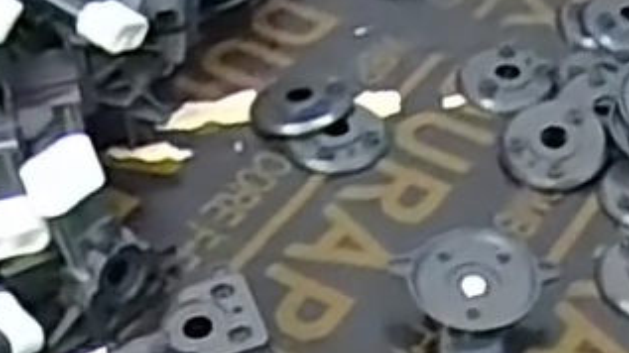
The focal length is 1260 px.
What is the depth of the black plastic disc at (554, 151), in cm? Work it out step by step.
Endpoints: (500, 145), (607, 145)
True size ≈ 4.3 cm
Apparent size = 607 − 500 = 107 px
Distance from the camera = focal length × true size ÷ apparent size = 1260 × 4.3 ÷ 107 = 50.6 cm
